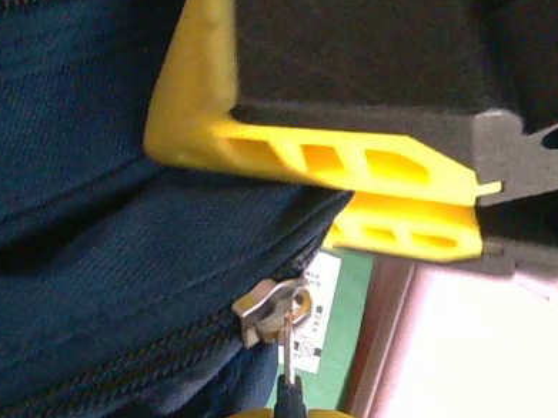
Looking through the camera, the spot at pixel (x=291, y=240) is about 9.0 cm away.
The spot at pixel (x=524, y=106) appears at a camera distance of 6.6 cm.
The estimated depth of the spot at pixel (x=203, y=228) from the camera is 8.7 cm.
